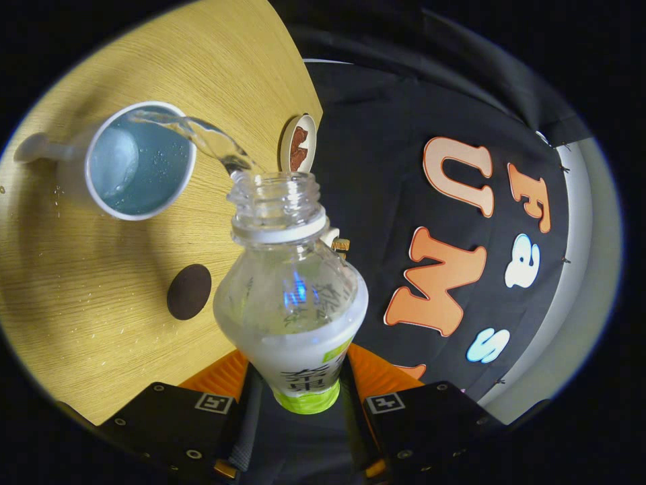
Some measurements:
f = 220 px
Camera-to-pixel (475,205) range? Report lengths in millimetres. 628 millimeters
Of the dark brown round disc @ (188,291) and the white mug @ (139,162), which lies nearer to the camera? the white mug
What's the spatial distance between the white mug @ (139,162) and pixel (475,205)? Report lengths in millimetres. 856 millimeters
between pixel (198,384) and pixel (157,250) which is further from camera pixel (157,250)
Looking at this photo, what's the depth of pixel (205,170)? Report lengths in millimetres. 268 millimeters
